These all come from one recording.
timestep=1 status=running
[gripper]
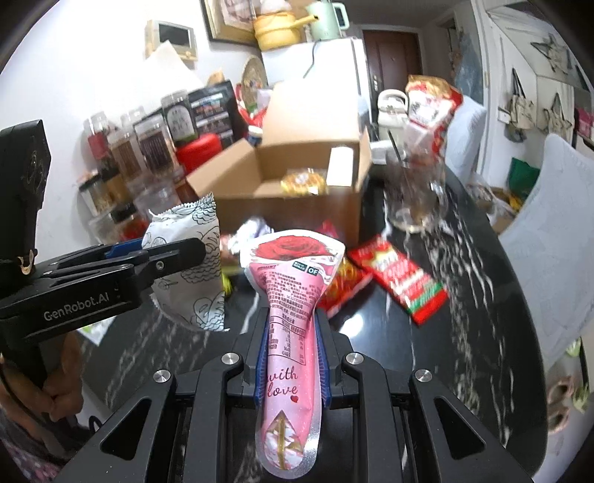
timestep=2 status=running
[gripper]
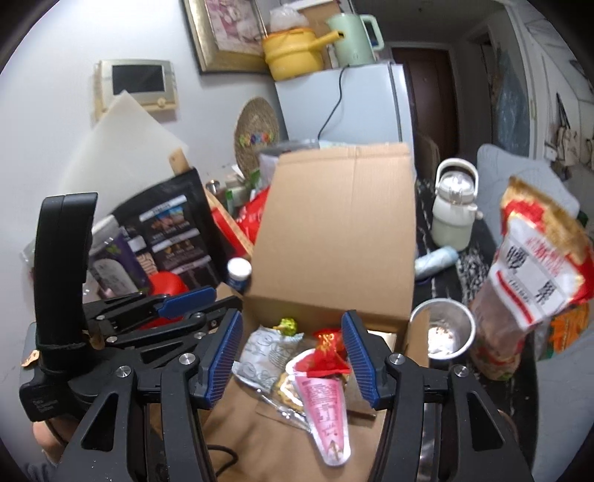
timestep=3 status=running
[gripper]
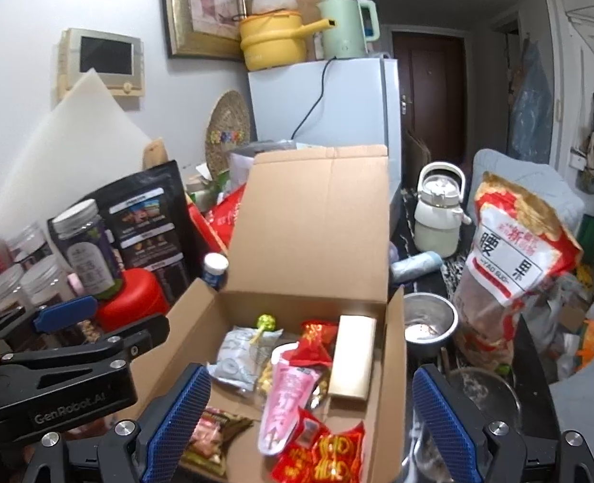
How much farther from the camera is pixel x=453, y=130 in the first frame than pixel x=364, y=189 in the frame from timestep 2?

226 mm

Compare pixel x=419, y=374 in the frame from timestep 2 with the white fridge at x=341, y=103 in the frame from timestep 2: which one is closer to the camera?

pixel x=419, y=374 in the frame from timestep 2

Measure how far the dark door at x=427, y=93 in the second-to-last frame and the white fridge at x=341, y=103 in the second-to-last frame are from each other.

2981 mm

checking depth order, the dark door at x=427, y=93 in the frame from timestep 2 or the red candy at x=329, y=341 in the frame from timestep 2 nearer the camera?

the red candy

